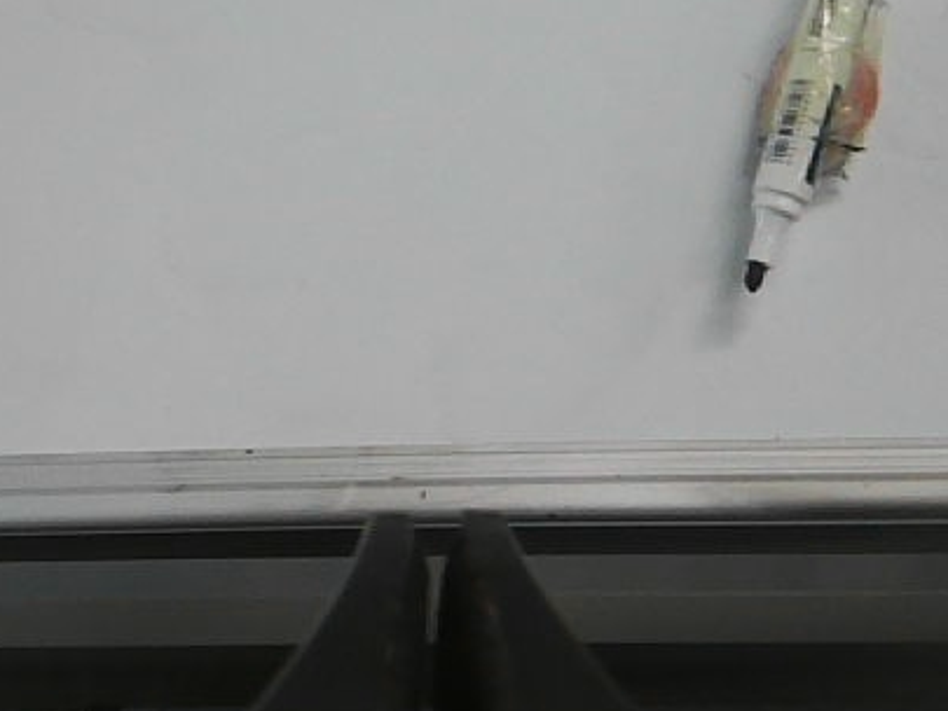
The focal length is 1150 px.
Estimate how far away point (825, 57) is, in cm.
30.3
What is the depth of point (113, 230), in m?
0.333
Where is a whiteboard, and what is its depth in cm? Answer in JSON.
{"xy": [148, 99], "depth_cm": 34.1}
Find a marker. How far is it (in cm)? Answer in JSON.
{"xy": [825, 45], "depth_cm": 30.4}
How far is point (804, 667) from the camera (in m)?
0.374
